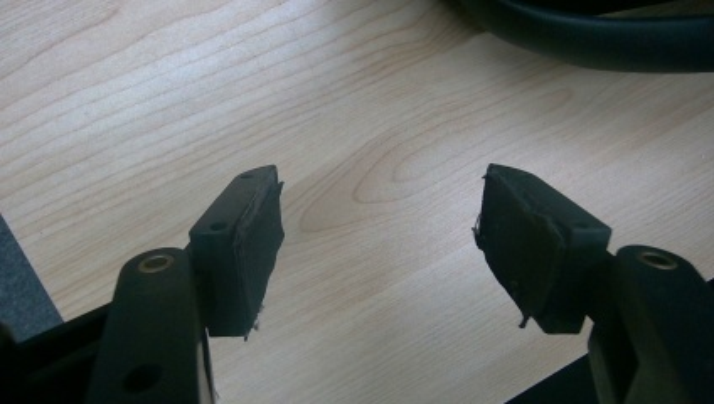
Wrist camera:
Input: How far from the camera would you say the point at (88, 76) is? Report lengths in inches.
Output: 6.6 inches
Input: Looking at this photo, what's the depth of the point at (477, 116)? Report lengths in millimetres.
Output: 186 millimetres
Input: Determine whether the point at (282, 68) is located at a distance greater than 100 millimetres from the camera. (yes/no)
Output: Yes
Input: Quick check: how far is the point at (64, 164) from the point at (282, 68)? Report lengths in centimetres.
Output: 11.0 centimetres
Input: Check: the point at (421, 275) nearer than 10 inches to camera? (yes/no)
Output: Yes
